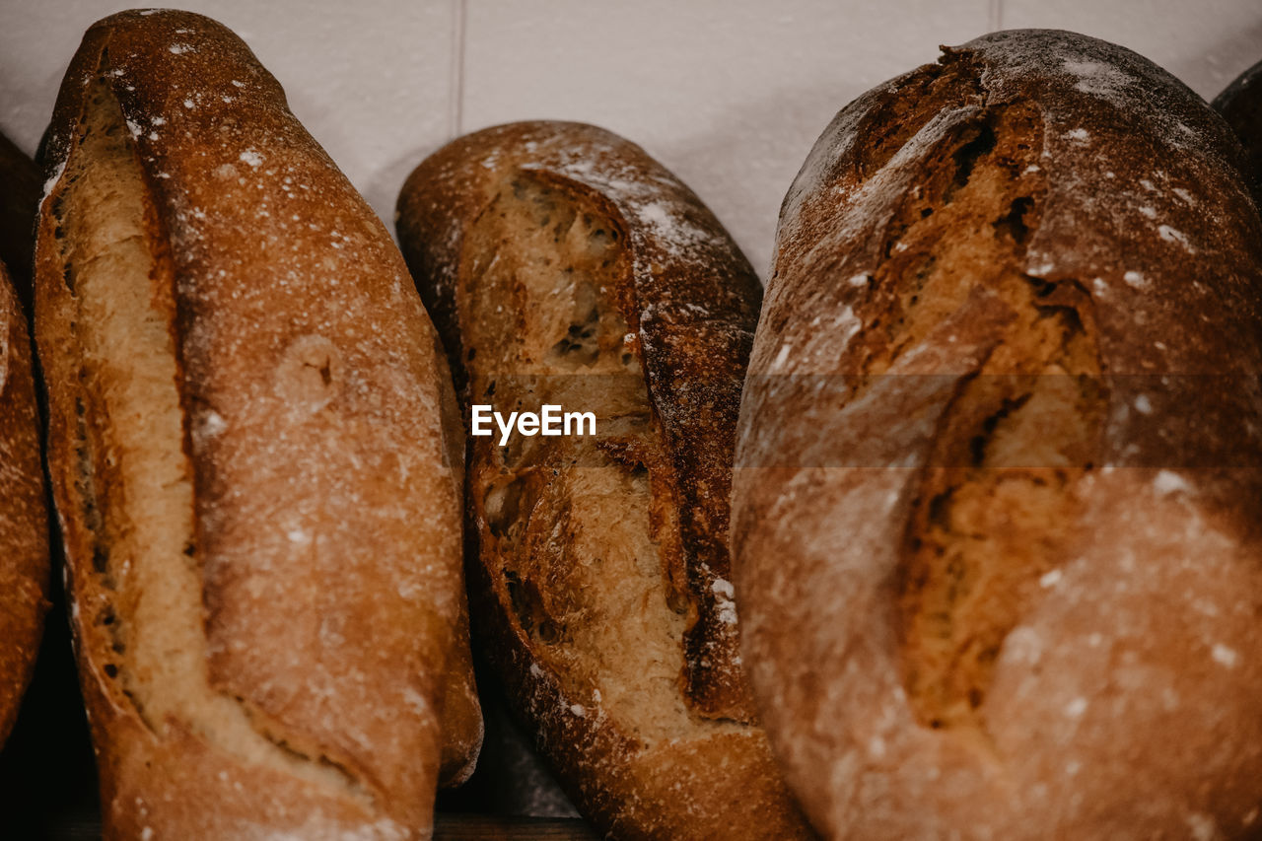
**Question:** Give your best guess for how wide the loaf of bread located at 244,458 is.
**Answer:** Maybe 5.0 inches.

